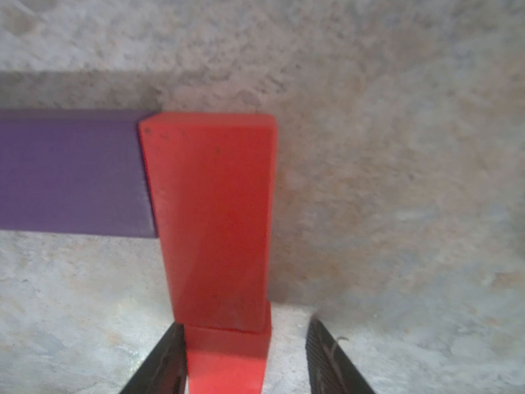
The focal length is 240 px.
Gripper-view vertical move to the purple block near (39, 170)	up
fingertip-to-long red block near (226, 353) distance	0.013 m
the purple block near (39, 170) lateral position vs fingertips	0.051 m to the left
